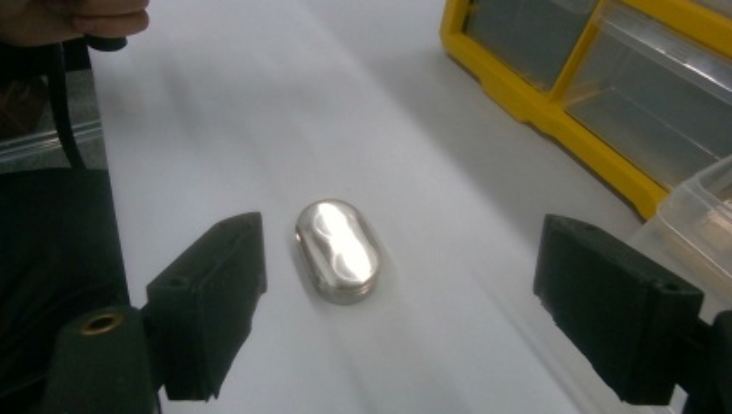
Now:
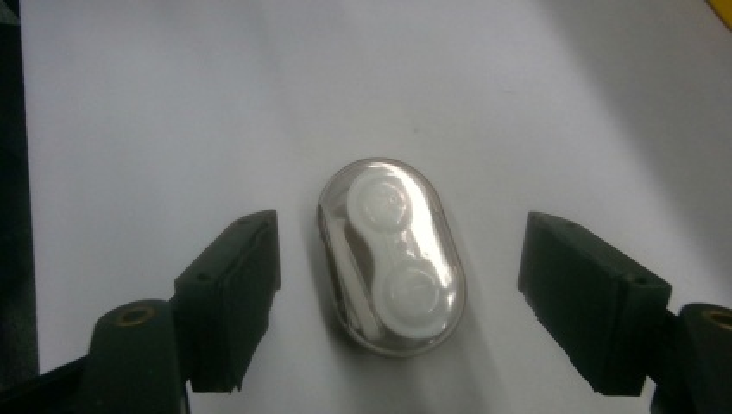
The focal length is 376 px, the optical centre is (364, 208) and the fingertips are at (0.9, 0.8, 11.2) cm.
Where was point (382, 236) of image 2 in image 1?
[333, 237]
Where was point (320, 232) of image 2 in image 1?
[299, 241]
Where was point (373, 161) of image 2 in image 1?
[325, 201]
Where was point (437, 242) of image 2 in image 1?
[364, 237]
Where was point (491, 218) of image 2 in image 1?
[398, 230]
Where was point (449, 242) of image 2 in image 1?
[372, 238]
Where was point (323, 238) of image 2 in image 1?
[301, 244]
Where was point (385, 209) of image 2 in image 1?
[334, 222]
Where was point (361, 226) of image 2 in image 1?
[321, 234]
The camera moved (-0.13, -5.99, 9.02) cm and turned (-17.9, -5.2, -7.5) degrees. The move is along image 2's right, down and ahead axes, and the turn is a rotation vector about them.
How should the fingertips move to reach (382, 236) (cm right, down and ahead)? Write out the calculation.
Same point in image 1: (333, 237)
Lens distortion: small
Corrected for the turn = (333, 237) rotated by (17.9, 5.2, 7.5) degrees = (371, 116)
Disparity in y = 116 - 236 = -120 px
Pixels from centre = 116 - 208 = -92 px
Depth = (focal length × move down - pixels from centre × move ahead) / disparity = (376 × (-5.99) - (-92) × 9.02) / (-120) = (-2252.24 - (-829.84)) / (-120) = -1422.4 / (-120) = 11.9 cm
Right of the camera = (x - centre x) × depth / focal length = (382 - 364) × 11.9 / 376 = 0.6 cm
Down from the camera = (y - centre y) × depth / focal length = (236 - 208) × 11.9 / 376 = 0.9 cm
From the fingertips = (right, down, depth) - fingertips = (0.6, 0.9, 11.9) - (0.9, 0.8, 11.2) = (-0.3, 0.1, 0.7) cm
Between the fingers? maybe
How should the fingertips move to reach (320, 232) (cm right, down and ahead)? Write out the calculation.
Same point in image 1: (299, 241)
Lens distortion: small
Corrected for the turn = (299, 241) rotated by (17.9, 5.2, 7.5) degrees = (337, 116)
Disparity in y = 116 - 232 = -116 px
Pixels from centre = 116 - 208 = -92 px
Depth = (focal length × move down - pixels from centre × move ahead) / disparity = (376 × (-5.99) - (-92) × 9.02) / (-116) = (-2252.24 - (-829.84)) / (-116) = -1422.4 / (-116) = 12.3 cm
Right of the camera = (x - centre x) × depth / focal length = (320 - 364) × 12.3 / 376 = -1.4 cm
Down from the camera = (y - centre y) × depth / focal length = (232 - 208) × 12.3 / 376 = 0.8 cm
From the fingertips = (right, down, depth) - fingertips = (-1.4, 0.8, 12.3) - (0.9, 0.8, 11.2) = (-2.3, 0.0, 1.1) cm
Between the fingers? maybe
